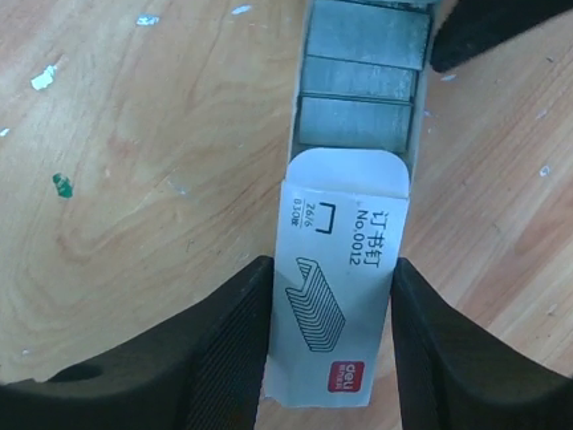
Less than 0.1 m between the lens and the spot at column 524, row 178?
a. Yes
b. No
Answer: b
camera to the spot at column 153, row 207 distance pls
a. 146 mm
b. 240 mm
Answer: a
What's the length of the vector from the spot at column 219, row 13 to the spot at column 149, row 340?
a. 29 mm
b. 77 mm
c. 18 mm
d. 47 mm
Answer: b
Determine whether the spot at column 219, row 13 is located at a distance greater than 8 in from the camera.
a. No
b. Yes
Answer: a
